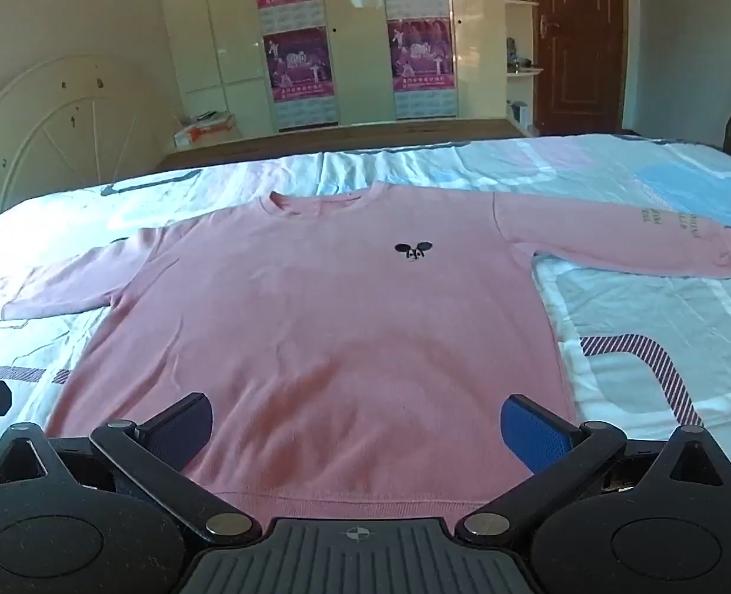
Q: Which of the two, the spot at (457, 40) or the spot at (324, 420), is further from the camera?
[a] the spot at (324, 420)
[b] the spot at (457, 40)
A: [b] the spot at (457, 40)
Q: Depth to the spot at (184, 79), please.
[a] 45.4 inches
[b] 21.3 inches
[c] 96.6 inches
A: [c] 96.6 inches
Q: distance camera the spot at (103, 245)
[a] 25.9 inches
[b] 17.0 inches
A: [a] 25.9 inches
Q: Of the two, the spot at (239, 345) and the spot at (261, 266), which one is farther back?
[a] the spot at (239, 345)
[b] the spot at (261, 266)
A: [b] the spot at (261, 266)
